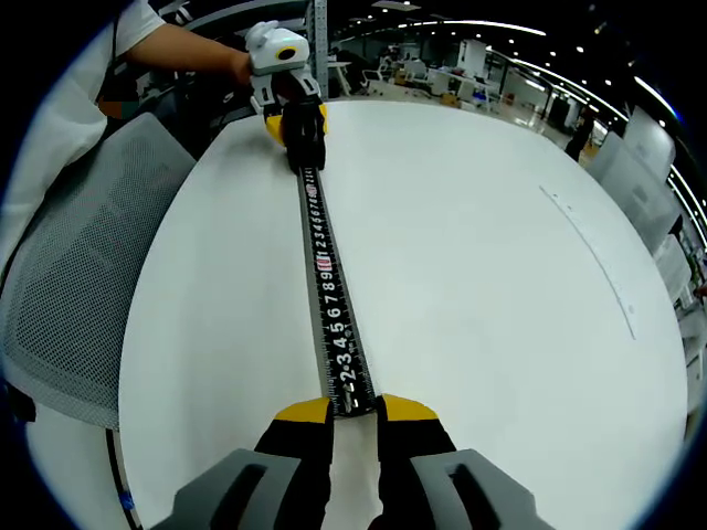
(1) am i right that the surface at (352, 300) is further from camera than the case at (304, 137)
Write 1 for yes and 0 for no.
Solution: 0
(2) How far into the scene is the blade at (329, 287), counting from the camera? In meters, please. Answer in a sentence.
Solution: The z-distance from the camera to the blade at (329, 287) is 0.157 m.
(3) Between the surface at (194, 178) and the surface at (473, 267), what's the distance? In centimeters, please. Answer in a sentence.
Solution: The estimated distance from the surface at (473, 267) to the surface at (194, 178) is 38.7 cm.
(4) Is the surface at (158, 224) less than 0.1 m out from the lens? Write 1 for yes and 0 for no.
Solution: 0
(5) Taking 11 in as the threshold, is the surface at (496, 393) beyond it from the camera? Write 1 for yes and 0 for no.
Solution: 0
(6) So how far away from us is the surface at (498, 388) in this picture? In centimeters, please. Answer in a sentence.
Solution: Relative to the camera, the surface at (498, 388) sits at a depth of 12.4 cm.
